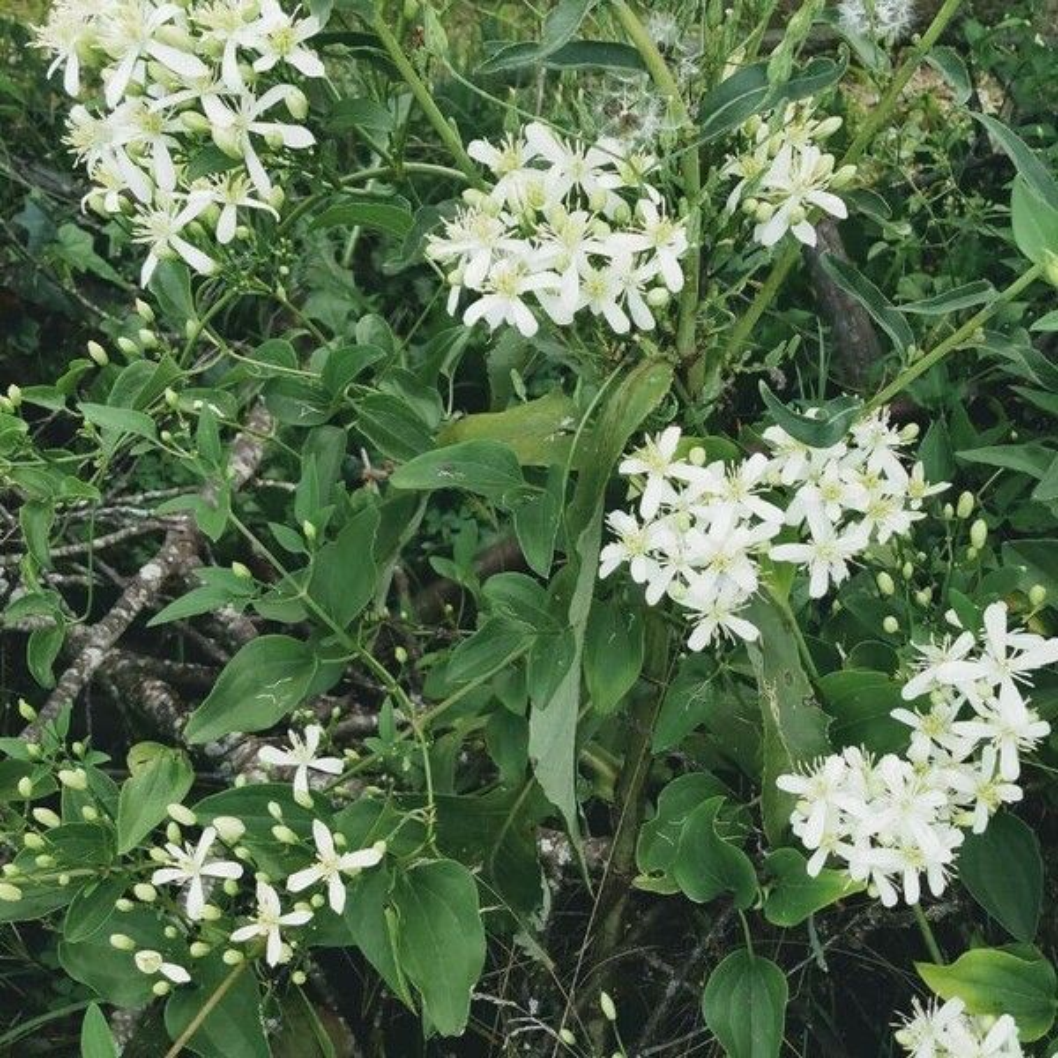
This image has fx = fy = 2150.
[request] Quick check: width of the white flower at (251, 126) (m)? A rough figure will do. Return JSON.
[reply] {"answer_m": 0.03}
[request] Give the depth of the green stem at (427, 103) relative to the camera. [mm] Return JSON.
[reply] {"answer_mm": 558}
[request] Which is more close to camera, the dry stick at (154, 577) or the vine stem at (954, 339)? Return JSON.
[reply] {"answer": "vine stem"}
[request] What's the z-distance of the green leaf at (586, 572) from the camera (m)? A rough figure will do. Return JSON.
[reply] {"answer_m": 0.55}
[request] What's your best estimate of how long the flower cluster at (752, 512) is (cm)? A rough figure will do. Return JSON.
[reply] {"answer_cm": 8}
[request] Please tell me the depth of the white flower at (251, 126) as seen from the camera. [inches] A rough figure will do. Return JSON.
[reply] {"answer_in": 22}
